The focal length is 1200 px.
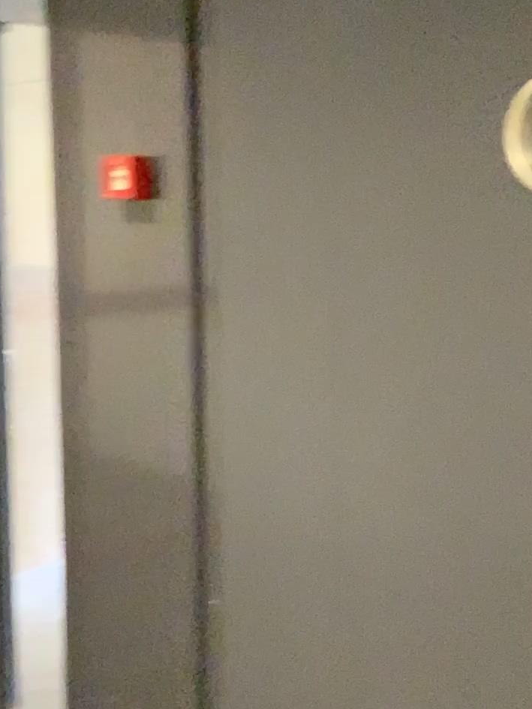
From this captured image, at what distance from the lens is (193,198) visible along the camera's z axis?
233 cm

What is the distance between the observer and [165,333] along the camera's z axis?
2438 millimetres

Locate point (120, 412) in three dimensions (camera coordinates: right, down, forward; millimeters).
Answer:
(-302, 120, 2490)

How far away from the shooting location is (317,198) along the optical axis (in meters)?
2.13

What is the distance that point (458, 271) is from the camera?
1.95 meters

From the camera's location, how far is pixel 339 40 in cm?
207

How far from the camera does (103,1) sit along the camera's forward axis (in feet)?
7.84

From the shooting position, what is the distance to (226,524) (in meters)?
2.37

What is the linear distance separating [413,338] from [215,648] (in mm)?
818

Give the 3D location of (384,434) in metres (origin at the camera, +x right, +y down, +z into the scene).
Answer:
(0.21, 0.14, 2.08)

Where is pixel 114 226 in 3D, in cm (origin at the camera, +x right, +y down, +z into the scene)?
(-31, -26, 244)

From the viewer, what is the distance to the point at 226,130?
7.41 ft

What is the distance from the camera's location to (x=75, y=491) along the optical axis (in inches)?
100
